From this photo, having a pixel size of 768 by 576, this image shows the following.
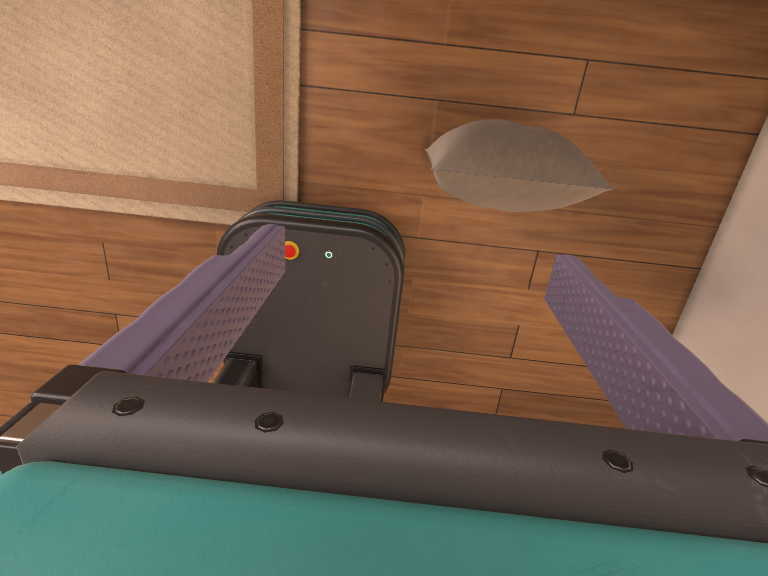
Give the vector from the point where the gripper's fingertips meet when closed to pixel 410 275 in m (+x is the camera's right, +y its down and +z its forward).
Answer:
(0.069, -0.028, 1.150)

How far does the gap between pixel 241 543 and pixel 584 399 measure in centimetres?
167.9

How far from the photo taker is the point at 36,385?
1615mm

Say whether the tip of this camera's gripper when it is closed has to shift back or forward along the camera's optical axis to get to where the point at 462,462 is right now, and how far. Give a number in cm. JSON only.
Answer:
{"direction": "back", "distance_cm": 14.0}

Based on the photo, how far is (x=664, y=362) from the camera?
0.121m

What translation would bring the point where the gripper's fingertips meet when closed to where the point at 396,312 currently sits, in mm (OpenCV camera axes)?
(17, 76, 906)

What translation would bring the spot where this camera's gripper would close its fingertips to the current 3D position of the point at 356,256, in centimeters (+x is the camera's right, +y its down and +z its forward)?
(-8.4, -6.6, 84.5)

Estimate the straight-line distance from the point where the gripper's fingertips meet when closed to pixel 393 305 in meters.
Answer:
0.898

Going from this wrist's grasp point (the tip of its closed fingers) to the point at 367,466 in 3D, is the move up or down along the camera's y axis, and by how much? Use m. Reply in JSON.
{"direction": "down", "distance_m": 0.040}

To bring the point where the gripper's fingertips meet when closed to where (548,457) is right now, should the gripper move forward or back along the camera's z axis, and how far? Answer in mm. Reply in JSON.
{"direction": "back", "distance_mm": 137}

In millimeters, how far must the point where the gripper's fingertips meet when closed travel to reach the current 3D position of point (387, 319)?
917

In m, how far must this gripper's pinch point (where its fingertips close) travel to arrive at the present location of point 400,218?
1.095

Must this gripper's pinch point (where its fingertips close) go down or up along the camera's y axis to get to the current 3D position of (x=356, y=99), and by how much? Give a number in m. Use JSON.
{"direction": "up", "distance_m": 0.500}

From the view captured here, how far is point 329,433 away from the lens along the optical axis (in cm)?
7.1

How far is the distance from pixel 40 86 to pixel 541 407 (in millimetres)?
1843

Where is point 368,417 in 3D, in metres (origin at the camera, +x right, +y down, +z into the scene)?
(-0.003, 0.023, 0.075)

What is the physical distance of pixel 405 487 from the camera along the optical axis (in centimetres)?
6.2

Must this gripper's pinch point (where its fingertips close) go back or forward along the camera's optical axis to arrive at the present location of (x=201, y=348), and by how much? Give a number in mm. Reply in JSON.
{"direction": "back", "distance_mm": 83}

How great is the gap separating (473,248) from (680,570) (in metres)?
1.289

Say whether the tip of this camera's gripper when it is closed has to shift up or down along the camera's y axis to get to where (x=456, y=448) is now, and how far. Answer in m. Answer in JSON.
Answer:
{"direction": "down", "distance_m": 0.039}
